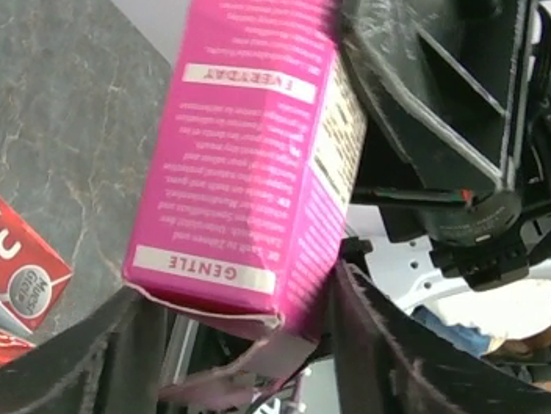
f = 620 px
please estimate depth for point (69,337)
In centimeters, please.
That's 9.7 cm.

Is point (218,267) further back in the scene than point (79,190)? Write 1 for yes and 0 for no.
0

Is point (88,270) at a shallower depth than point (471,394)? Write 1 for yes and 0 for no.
0

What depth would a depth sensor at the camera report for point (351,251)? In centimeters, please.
I'd say 47.1 cm.

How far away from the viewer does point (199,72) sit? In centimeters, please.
That's 12.0 cm.

